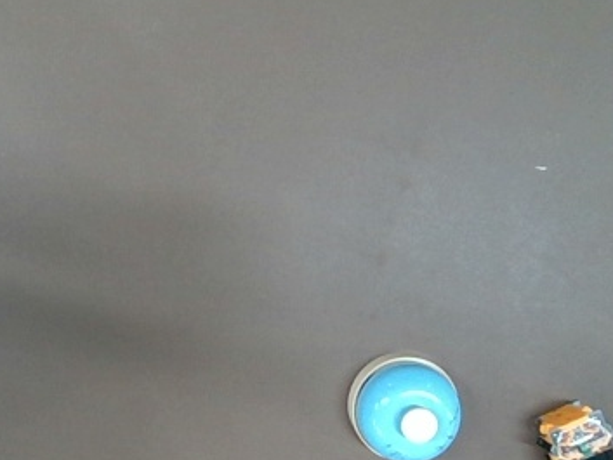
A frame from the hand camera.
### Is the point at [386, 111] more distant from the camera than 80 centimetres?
No

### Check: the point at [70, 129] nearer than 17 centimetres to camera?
No

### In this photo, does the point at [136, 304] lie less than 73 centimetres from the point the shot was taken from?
Yes

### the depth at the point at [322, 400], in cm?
40.5 centimetres

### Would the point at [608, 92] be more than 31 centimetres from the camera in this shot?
Yes

